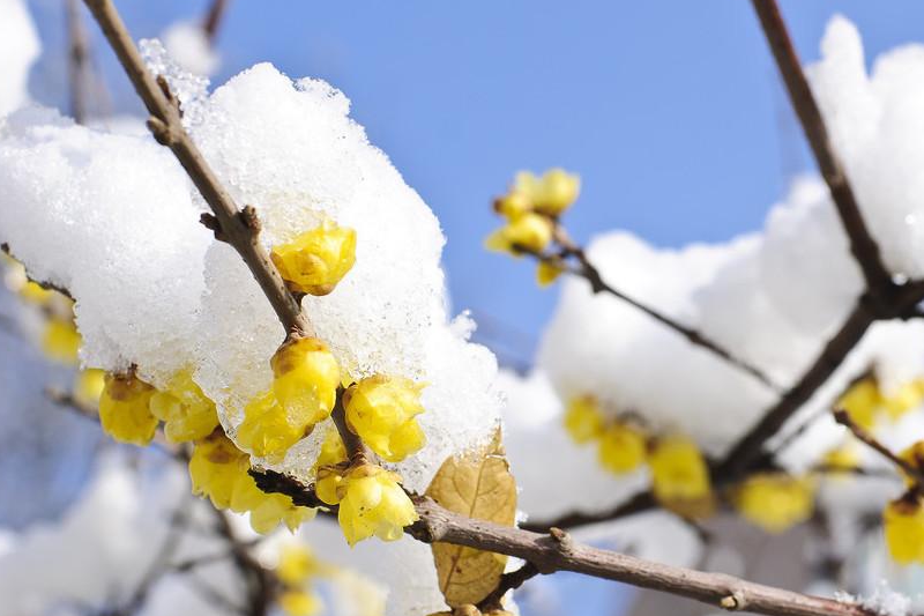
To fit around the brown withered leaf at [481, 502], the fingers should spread 25 mm.
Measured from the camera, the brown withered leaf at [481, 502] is 512 mm away.
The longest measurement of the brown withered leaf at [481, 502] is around 50 mm.
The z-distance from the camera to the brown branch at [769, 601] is 516 mm.
